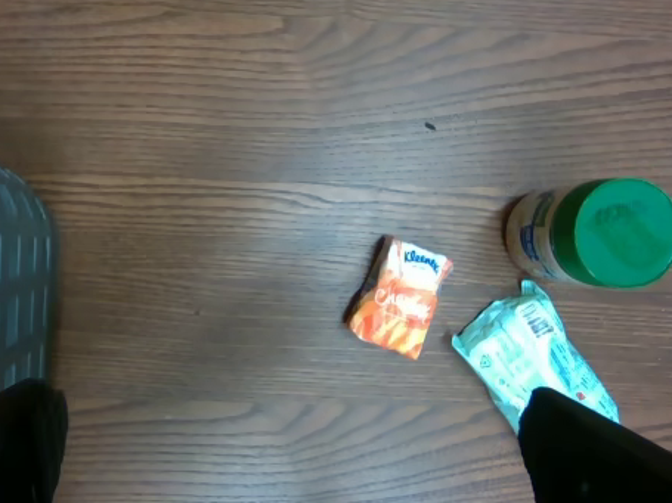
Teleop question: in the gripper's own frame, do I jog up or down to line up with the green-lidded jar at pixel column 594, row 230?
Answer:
down
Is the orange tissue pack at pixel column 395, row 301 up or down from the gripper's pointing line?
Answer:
down
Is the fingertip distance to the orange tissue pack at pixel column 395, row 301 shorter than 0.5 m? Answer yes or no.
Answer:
yes
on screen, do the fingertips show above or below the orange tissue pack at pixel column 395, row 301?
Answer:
below
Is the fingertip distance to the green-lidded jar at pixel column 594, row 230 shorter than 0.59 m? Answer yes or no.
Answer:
yes
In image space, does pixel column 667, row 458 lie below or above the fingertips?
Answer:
below
